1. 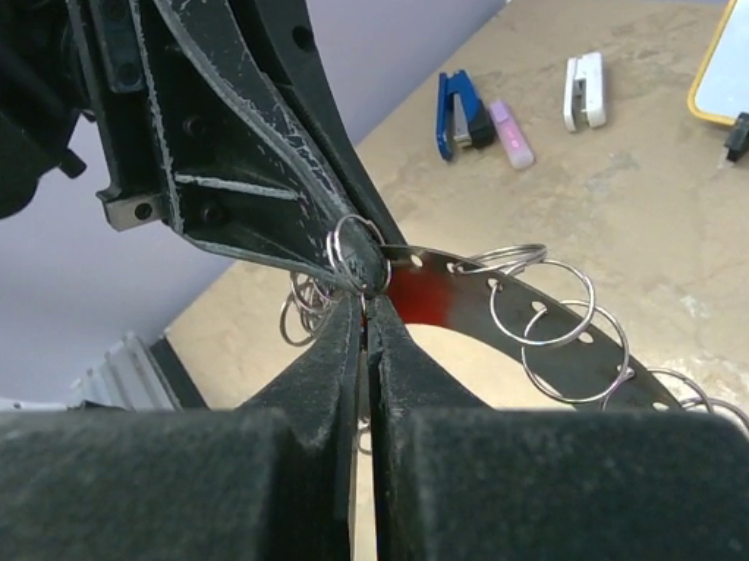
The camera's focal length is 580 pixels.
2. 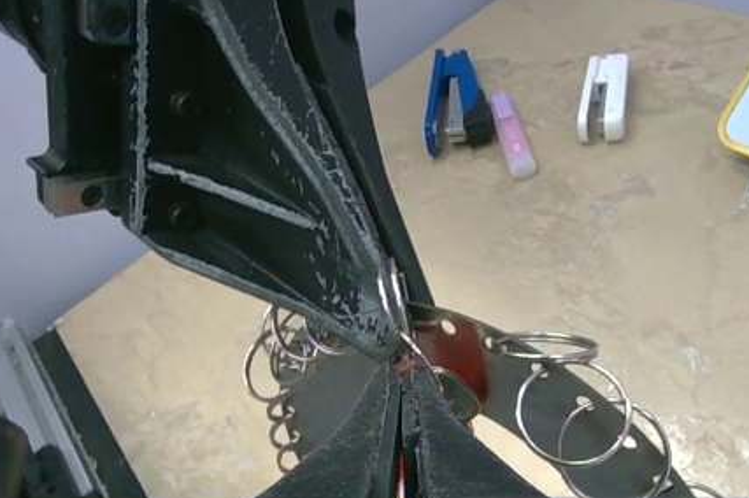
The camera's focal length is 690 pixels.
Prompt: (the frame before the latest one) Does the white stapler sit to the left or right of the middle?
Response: right

